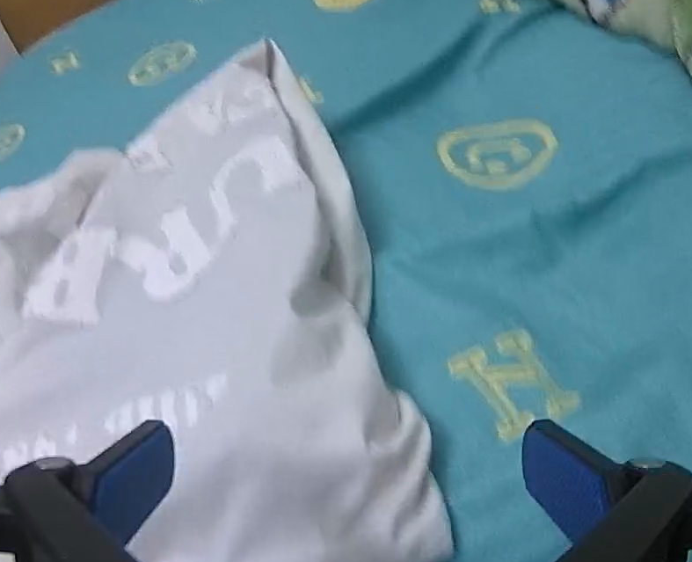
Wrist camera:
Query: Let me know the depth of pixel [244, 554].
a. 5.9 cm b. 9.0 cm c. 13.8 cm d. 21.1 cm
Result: d
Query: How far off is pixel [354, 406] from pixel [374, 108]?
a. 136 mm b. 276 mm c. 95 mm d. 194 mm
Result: b
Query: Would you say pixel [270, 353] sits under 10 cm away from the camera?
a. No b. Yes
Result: a
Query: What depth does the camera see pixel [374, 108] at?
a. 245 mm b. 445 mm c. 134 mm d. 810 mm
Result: b
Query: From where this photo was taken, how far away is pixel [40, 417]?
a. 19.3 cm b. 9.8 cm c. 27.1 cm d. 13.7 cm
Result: c
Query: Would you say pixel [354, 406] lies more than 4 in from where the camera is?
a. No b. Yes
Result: b
